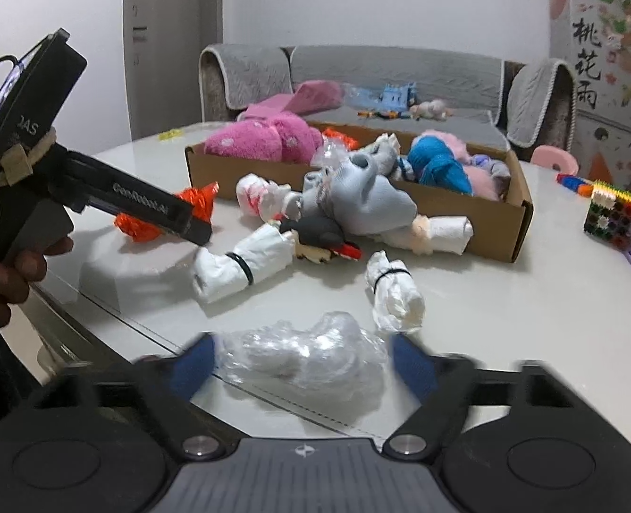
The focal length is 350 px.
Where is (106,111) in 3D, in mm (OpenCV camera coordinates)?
(-1020, -722, 1404)

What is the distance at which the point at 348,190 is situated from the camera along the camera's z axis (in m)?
0.21

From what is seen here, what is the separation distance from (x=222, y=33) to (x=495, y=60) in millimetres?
1680

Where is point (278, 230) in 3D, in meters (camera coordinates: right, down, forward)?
(-0.024, -0.016, 0.223)

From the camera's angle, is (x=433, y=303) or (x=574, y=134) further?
(x=574, y=134)

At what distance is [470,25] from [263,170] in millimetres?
1815

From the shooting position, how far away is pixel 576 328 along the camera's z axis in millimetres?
172

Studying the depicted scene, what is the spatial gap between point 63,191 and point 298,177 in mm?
182

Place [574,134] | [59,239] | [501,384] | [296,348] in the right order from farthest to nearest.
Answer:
[574,134], [59,239], [296,348], [501,384]

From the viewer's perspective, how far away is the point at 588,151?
1.07 metres

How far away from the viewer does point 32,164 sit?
0.13 meters

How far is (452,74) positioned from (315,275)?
1699 millimetres

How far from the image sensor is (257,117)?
1.42 m

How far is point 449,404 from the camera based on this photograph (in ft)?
0.23

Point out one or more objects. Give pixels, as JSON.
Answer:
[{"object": "block cube", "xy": [608, 213]}]

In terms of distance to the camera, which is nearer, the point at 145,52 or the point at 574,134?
the point at 574,134

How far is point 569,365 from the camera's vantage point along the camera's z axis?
0.482 feet

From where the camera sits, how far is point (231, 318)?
0.19 metres
